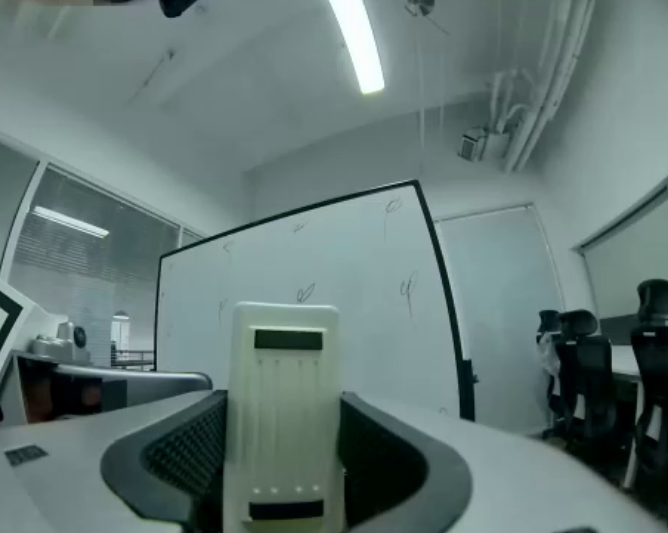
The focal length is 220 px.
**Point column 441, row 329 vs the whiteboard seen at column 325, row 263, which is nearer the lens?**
Point column 441, row 329.

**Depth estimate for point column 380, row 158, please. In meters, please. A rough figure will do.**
2.69 m.

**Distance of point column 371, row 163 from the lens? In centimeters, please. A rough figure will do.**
270 cm.

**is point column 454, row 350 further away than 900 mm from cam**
No.

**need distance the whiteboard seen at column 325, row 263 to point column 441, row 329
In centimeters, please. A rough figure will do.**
40 cm.

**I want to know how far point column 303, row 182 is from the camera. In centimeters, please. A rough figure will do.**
289 cm.

